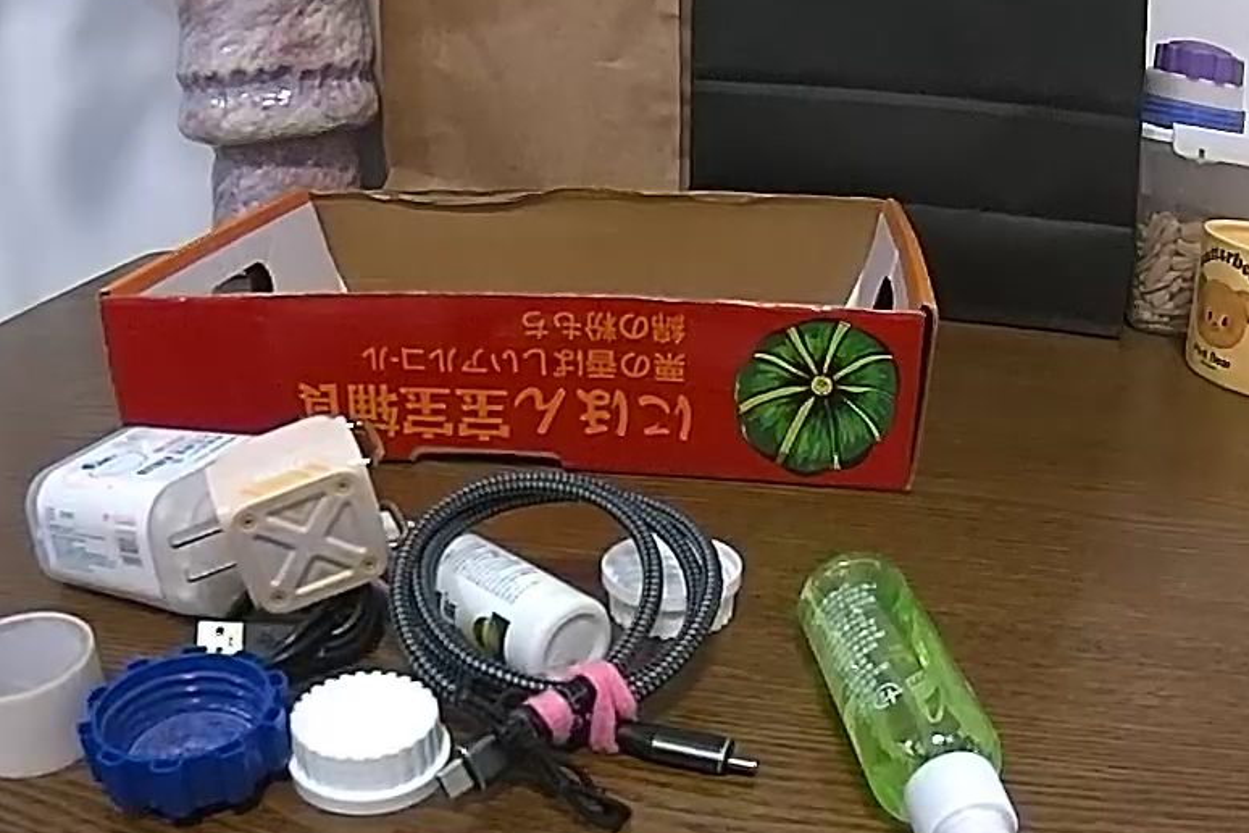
Which is horizontally closer to the right edge of the image, the cream plug adapter or the white tape roll?
A. the cream plug adapter
B. the white tape roll
A

If this image were projected onto a see-through screen, is the green spray bottle at 907,686 on the right or left for viewers on the projector's side?
A. left
B. right
B

If image x increased to the left instead, would the x of the cream plug adapter minus the x of the green spray bottle at 907,686 be negative or positive?
A. negative
B. positive
B

Someone behind the camera has a finger on the white tape roll. Should I tell them to slide it left or right to reach the white cap at 367,740?
A. right
B. left
A

If fog creeps into the image from the bottom edge, which of the cream plug adapter or the green spray bottle at 907,686 is swallowed first?
A. the cream plug adapter
B. the green spray bottle
B

To get the blue cap at 187,740 centred in the shot as soon as possible, should the camera turn left or right?
A. left
B. right
A

